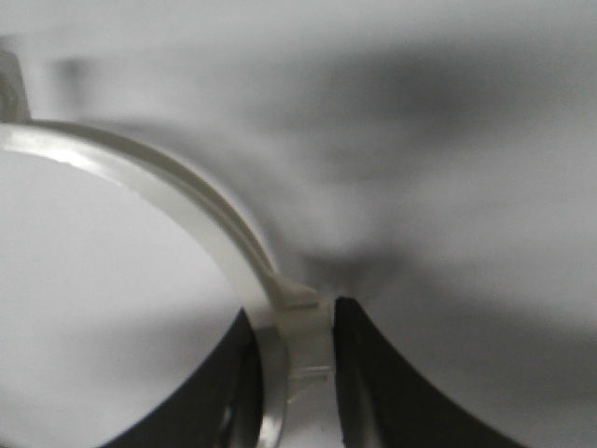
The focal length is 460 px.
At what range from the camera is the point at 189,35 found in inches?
4.68

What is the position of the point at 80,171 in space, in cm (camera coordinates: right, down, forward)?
(-5.9, -1.1, 12.7)

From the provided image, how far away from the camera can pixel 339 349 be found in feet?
0.291

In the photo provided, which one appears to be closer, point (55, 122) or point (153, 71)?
point (55, 122)

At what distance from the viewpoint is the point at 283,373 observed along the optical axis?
0.096 meters

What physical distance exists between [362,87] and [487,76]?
3.2 centimetres

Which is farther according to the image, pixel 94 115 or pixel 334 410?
pixel 94 115

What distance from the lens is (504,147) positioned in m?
0.121

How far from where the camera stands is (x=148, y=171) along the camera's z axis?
0.089 metres

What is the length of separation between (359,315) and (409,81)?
0.200 feet

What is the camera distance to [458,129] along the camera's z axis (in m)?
0.120

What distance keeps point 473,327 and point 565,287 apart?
27mm

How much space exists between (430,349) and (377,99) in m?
0.071

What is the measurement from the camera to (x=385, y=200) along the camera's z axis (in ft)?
0.408

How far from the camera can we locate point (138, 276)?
13.2 centimetres

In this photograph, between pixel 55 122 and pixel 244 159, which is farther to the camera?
pixel 244 159

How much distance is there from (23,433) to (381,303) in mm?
116

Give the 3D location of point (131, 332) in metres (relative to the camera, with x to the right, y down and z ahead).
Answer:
(-0.048, 0.035, 0.135)

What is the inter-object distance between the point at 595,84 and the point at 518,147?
0.024 m

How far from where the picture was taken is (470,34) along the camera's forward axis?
11.6 cm

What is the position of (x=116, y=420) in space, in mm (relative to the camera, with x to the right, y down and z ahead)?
(-54, 62, 140)
